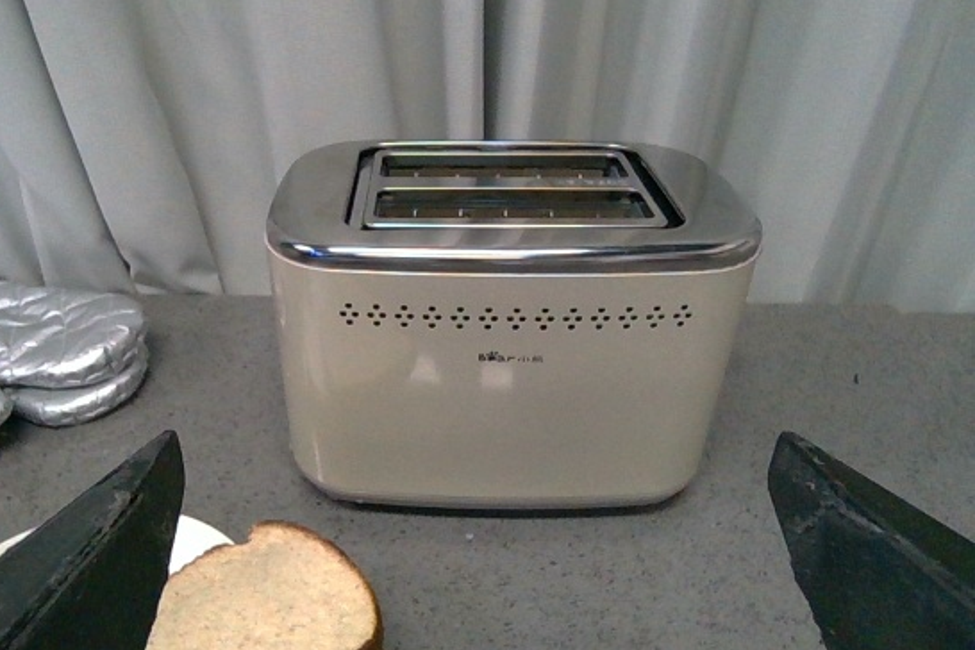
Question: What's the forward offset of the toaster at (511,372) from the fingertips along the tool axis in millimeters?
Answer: 211

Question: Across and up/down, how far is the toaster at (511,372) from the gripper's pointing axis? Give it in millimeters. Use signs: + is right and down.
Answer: (44, 144)

